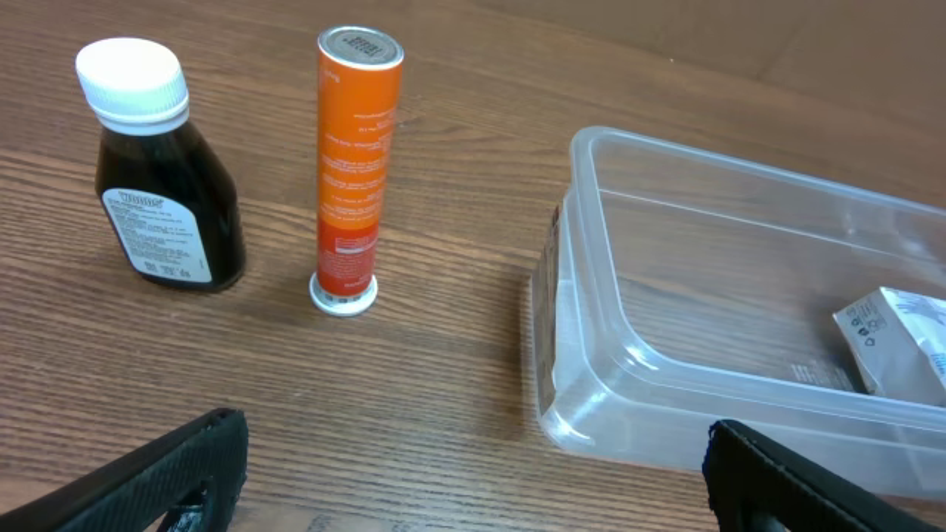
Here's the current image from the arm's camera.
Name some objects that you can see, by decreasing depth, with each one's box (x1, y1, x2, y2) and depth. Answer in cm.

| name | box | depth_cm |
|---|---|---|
| clear plastic bin | [532, 127, 946, 498] | 32.1 |
| white box | [834, 288, 946, 406] | 27.2 |
| dark bottle | [77, 38, 245, 291] | 18.6 |
| orange cylindrical tube | [310, 27, 404, 315] | 14.7 |

